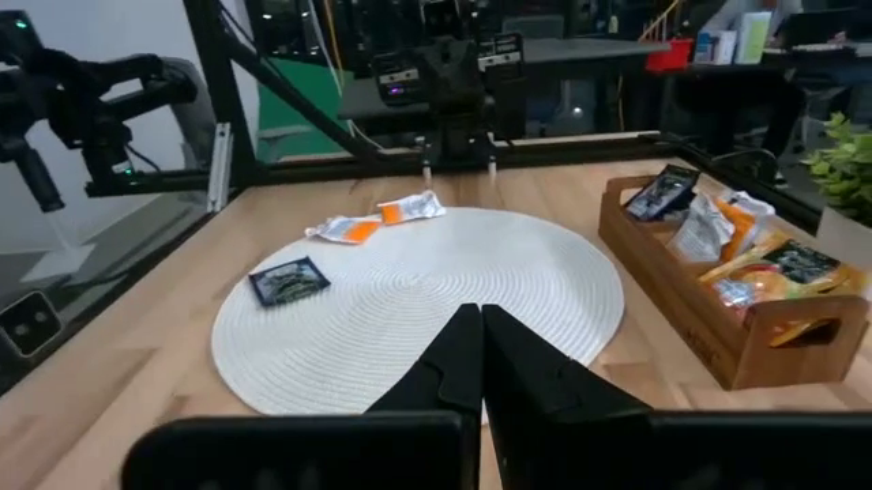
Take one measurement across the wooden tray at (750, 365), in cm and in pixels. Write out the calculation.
True size ≈ 23.9 cm
Edges: (600, 229), (845, 373)
Apparent size = √((845 − 600)² + (373 − 229)²) = 284 px
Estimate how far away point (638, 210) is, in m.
0.43
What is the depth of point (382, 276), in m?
0.45
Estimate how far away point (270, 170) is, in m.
0.76
